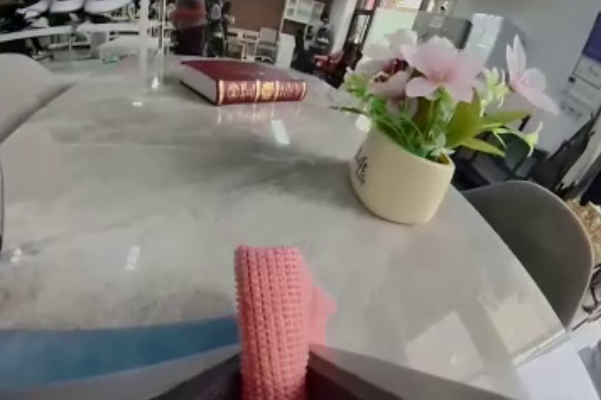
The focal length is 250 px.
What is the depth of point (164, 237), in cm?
19.1
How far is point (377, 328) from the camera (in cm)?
17.0
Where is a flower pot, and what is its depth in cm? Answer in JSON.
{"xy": [404, 188], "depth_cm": 24.8}
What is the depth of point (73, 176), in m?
0.216
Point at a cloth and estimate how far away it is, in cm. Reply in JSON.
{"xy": [284, 311], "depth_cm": 7.8}
